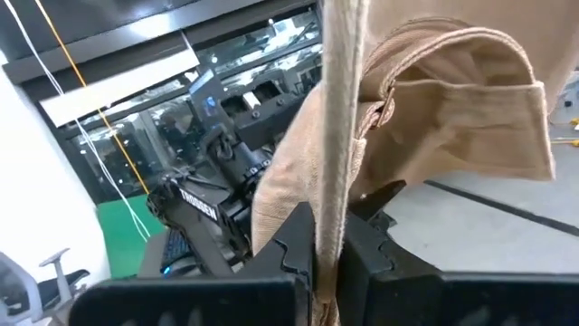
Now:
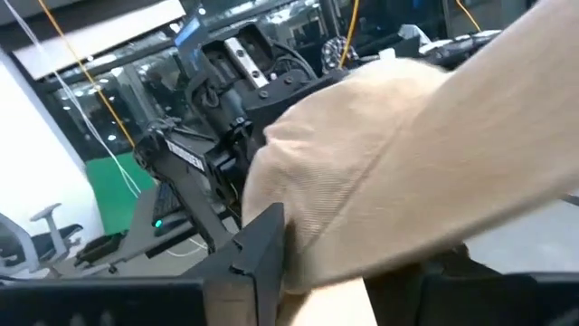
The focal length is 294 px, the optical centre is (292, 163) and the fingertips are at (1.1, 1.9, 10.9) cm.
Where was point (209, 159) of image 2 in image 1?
[222, 210]
